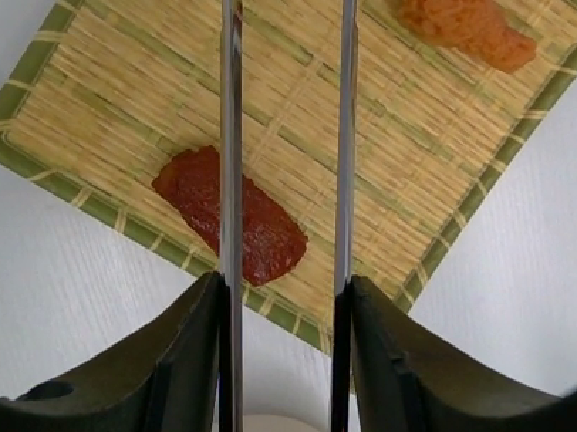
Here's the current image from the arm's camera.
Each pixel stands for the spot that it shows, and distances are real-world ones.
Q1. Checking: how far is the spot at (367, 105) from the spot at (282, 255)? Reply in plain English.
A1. Around 8.1 cm.

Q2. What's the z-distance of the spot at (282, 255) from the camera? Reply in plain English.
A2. Looks like 25.5 cm.

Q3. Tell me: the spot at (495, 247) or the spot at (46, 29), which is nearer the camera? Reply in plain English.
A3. The nearer one is the spot at (46, 29).

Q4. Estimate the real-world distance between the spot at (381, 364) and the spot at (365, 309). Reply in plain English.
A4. Looks like 2.0 cm.

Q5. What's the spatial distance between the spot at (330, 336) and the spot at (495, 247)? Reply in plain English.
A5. Looks like 9.9 cm.

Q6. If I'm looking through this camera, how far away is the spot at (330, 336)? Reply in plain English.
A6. Close to 26.9 cm.

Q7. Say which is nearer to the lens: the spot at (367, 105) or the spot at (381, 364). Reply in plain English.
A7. The spot at (381, 364) is in front.

